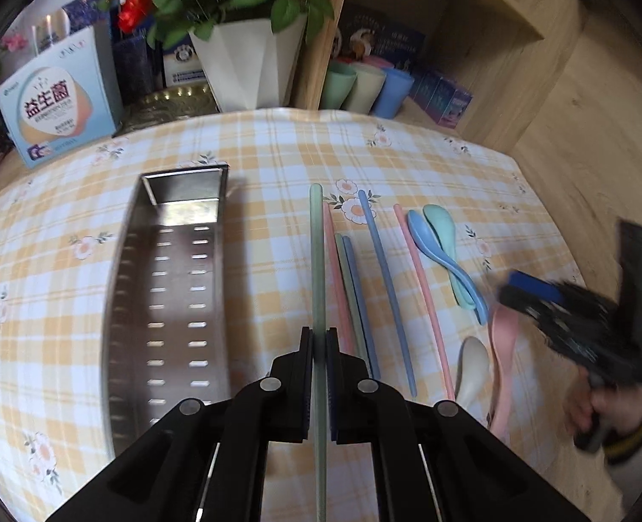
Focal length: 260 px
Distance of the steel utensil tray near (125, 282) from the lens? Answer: About 0.165 m
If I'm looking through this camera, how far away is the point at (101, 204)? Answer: About 0.223 m
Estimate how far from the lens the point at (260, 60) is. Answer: About 0.263 m
